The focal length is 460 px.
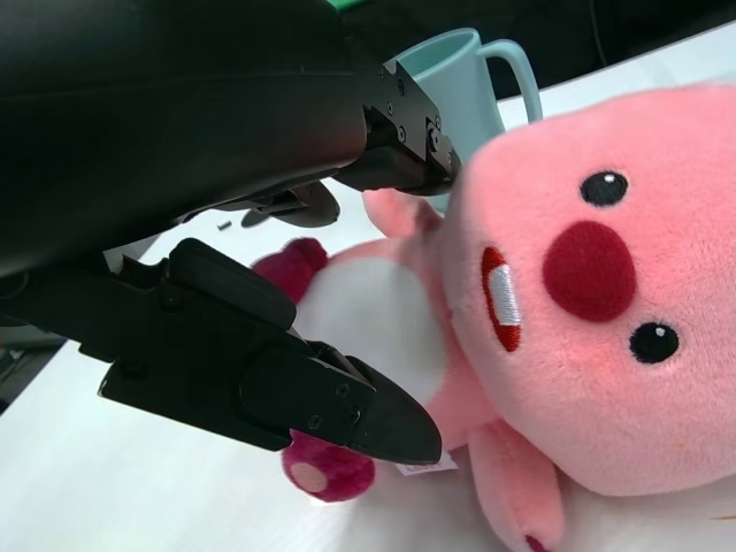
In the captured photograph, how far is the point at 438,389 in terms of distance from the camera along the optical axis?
0.146m

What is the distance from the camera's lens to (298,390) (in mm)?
94

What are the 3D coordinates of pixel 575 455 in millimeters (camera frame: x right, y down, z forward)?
(53, 47, 119)

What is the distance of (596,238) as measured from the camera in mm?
110

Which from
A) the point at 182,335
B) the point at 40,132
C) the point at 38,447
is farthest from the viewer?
the point at 38,447

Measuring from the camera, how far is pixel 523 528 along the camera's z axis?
135mm

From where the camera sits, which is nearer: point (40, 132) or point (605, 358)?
point (40, 132)

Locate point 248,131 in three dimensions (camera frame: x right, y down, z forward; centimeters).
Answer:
(-2.0, -2.3, 7.2)

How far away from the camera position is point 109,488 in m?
0.272

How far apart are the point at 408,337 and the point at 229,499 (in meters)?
0.146

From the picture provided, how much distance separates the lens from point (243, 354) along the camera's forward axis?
3.48 inches

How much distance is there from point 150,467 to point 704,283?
0.953 feet

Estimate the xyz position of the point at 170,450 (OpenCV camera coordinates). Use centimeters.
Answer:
(-12.3, 10.5, 27.3)

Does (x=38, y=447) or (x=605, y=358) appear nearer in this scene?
(x=605, y=358)

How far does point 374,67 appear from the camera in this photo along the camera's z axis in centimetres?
11.1

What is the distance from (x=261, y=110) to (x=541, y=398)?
0.310 ft

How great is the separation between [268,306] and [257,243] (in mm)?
382

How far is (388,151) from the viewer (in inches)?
4.72

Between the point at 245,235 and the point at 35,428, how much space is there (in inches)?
9.89

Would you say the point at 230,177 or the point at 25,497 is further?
the point at 25,497

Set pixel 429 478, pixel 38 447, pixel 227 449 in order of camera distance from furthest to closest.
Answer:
pixel 38 447 > pixel 227 449 > pixel 429 478

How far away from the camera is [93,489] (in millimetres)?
278

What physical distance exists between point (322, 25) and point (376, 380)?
76 millimetres
